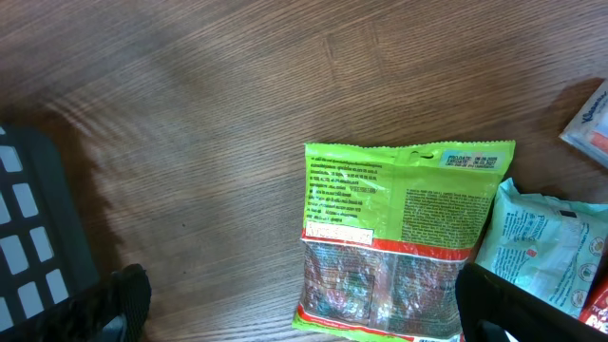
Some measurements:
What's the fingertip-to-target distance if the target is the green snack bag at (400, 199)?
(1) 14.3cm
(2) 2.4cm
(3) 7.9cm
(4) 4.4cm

(1) 14.3cm

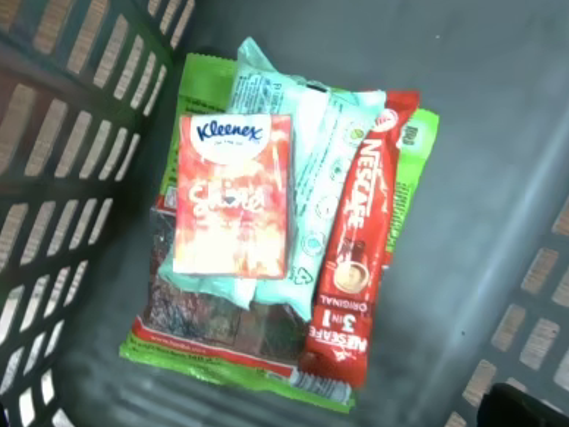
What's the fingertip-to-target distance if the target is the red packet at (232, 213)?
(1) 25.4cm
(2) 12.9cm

(2) 12.9cm

